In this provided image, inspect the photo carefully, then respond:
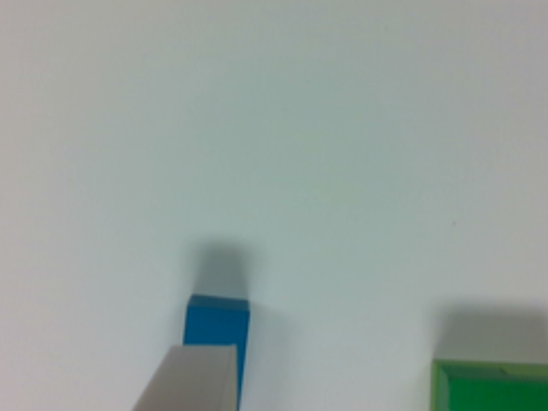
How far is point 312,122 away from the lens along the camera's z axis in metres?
0.32

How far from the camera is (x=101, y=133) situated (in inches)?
12.70

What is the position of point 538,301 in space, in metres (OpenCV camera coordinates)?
(0.129, 0.046, 0.330)

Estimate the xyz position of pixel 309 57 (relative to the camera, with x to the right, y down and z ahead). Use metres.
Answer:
(0.017, -0.072, 0.322)

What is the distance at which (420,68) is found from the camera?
1.061ft

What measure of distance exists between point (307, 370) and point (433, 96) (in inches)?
5.80

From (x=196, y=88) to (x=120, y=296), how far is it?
0.11m

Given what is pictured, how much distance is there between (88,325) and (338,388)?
0.413 ft

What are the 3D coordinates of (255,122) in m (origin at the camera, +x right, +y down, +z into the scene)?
(-0.009, -0.040, 0.323)

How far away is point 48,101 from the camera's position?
0.32m

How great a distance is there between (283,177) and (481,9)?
125 mm

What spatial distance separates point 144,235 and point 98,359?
0.06 m

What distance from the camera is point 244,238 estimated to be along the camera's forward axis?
326 mm

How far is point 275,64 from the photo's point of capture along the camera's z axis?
0.32 metres

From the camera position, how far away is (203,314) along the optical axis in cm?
30.1

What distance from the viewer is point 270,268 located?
12.87 inches

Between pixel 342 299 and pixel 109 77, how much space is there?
156 mm

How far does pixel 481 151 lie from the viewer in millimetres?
326
